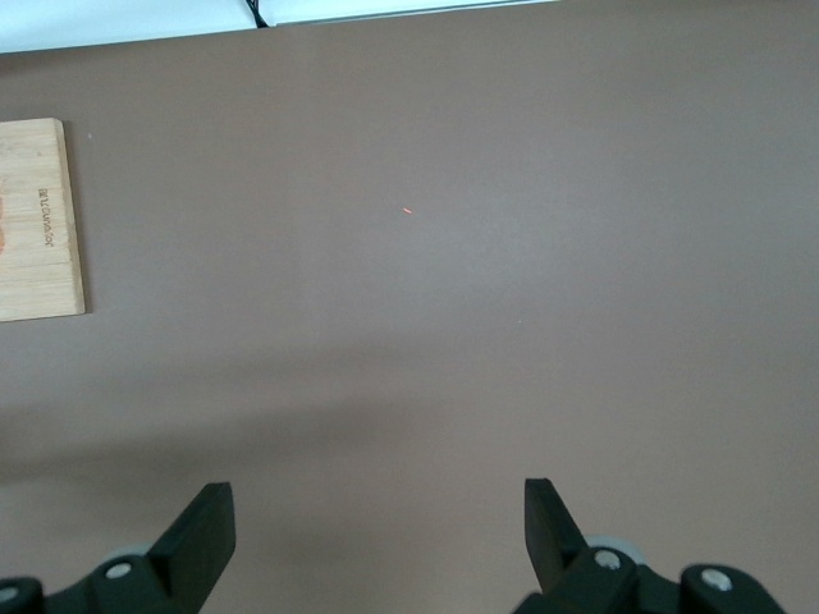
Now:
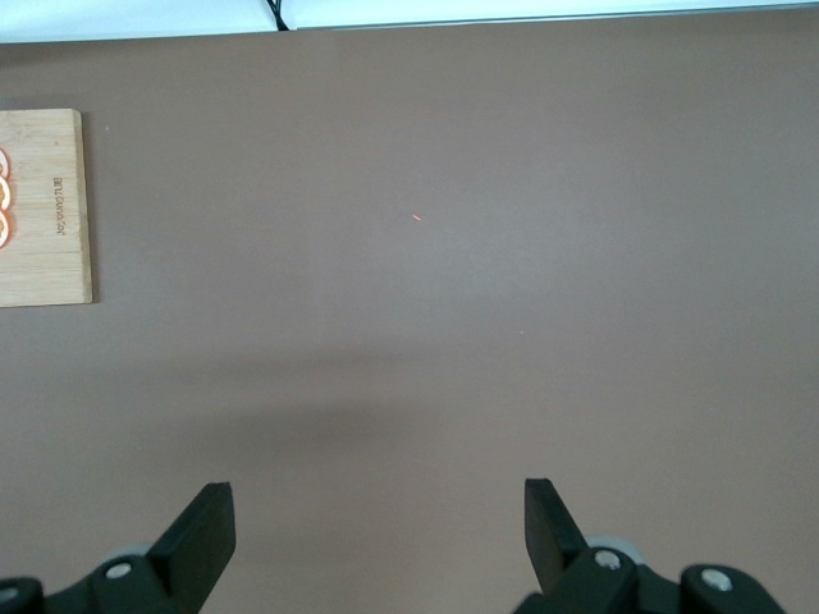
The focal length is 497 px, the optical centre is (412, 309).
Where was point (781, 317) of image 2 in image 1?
[781, 293]
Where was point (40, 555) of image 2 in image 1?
[48, 568]
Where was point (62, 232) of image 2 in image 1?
[50, 243]
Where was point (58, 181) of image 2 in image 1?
[43, 192]
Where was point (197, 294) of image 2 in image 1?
[190, 299]
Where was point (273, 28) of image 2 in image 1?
[251, 26]
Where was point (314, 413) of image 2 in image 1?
[314, 413]
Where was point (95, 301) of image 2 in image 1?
[88, 311]
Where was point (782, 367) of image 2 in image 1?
[784, 344]
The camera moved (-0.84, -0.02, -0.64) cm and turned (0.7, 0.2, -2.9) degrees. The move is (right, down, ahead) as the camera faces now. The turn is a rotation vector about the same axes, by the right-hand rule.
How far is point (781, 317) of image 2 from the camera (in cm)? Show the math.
In image 1: (781, 293)
Lens distortion: small
Corrected for the turn = (781, 293) rotated by (-0.7, -0.2, 2.9) degrees = (778, 318)
Parallax in x = 778 - 781 = -3 px, too small to triangulate
Depth by eye ≈ 62.9 cm
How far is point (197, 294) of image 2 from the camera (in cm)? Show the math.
In image 1: (190, 299)
Lens distortion: small
Corrected for the turn = (190, 299) rotated by (-0.7, -0.2, 2.9) degrees = (189, 294)
Parallax in x = 189 - 197 = -8 px, too small to triangulate
Depth by eye ≈ 62.4 cm
